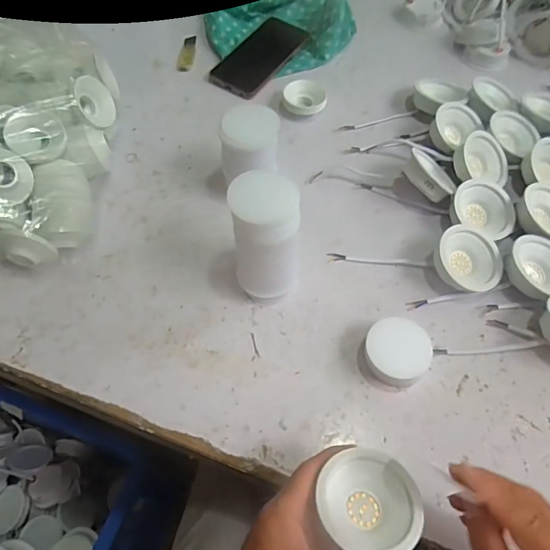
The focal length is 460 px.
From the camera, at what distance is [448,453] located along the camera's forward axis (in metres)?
0.396

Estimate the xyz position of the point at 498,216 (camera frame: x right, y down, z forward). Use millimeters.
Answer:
(246, -64, 506)

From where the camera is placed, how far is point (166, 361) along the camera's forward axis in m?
0.435

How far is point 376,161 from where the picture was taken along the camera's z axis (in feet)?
1.861

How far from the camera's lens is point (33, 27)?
0.540 meters

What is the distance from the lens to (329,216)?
521 mm

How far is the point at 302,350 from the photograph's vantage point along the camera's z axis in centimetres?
44.2

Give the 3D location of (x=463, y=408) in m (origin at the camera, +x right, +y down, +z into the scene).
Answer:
(0.171, 0.121, 0.417)

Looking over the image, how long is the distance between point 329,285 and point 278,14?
1.578 ft

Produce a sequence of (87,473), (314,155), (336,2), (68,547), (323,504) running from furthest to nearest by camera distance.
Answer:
1. (87,473)
2. (68,547)
3. (336,2)
4. (314,155)
5. (323,504)

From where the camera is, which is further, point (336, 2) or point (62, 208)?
point (336, 2)

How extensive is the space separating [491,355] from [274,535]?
273mm

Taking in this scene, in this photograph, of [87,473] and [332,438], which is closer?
[332,438]

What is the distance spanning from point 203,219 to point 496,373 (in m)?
0.340

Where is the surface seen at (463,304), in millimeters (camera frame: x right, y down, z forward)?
(193, 30, 471)

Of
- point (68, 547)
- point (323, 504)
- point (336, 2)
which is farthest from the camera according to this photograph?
point (68, 547)

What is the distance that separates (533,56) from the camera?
675mm

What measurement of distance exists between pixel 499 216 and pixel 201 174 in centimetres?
34.5

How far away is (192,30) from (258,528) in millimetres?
686

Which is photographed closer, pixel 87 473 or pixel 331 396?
pixel 331 396

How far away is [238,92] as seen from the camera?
0.628 m

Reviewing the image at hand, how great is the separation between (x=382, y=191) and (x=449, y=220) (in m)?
0.082

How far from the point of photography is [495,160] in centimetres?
54.9
